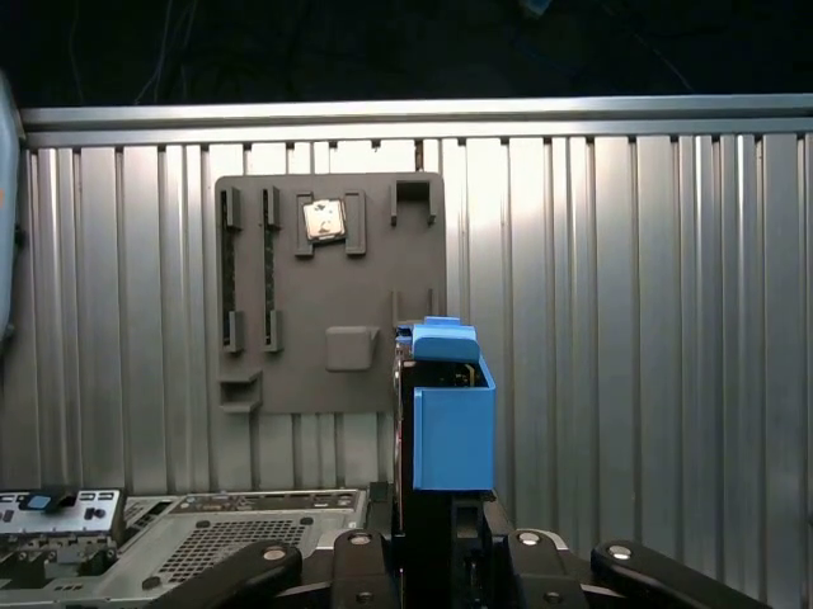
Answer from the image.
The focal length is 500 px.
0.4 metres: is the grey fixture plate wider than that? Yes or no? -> no
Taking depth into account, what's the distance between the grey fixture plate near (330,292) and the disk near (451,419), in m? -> Estimated: 0.350 metres.
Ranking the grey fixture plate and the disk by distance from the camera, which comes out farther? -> Probably the grey fixture plate.
